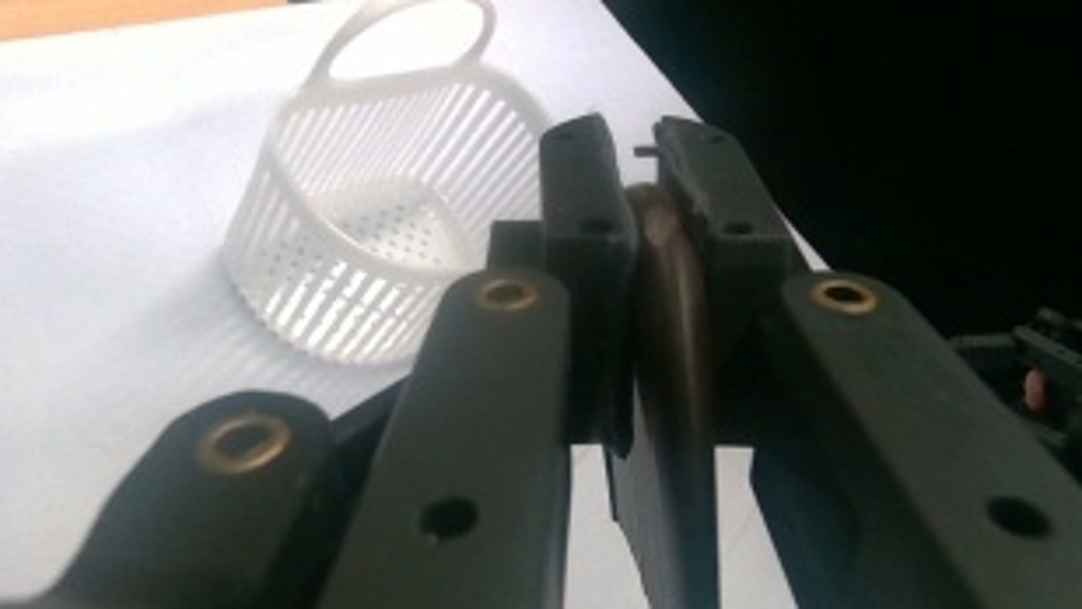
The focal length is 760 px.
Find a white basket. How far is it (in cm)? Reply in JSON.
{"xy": [397, 162], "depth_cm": 38.0}
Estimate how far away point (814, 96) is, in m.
1.165
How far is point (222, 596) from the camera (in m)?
0.049
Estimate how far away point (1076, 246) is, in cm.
108.4
